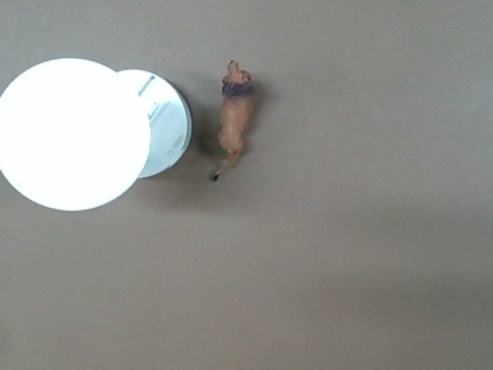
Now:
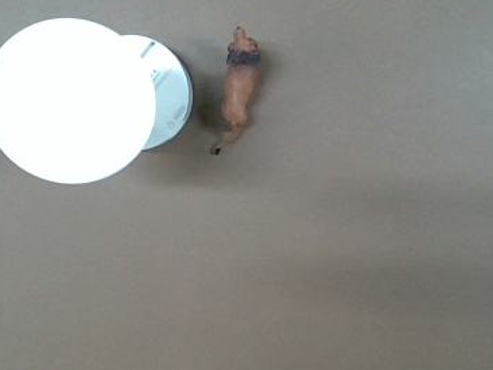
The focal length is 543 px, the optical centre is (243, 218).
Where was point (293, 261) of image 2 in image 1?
[291, 282]
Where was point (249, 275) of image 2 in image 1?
[248, 296]
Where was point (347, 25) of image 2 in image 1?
[337, 56]
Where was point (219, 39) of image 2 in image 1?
[216, 72]
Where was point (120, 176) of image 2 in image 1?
[122, 202]
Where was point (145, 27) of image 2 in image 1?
[147, 61]
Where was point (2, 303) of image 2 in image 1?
[11, 325]
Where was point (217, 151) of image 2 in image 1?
[215, 177]
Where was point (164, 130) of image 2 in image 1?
[163, 158]
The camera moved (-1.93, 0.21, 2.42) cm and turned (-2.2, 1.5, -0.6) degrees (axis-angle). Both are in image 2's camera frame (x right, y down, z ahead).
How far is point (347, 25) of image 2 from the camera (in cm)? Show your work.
Match in image 1: (337, 56)
Lens distortion: small
With the camera's turn undone = (337, 56) rotated by (2.2, -1.5, 0.6) degrees = (325, 35)
Disparity in x = 325 - 347 = -22 px
Pixels from centre = 325 - 243 = 82 px
Depth = (focal length * move right - pixels from centre * move ahead) / disparity = (543 * (-1.93) - 82 * 2.42) / (-22) = (-1047.99 - 198.44) / (-22) = -1246.43 / (-22) = 56.7 cm
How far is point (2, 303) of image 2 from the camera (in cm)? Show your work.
Match in image 1: (11, 325)
Lens distortion: small
With the camera's turn undone = (11, 325) rotated by (2.2, -1.5, 0.6) degrees = (-5, 302)
Disparity in x = -5 - 2 = -7 px, too small to triangulate
Estimated depth: about 63.7 cm
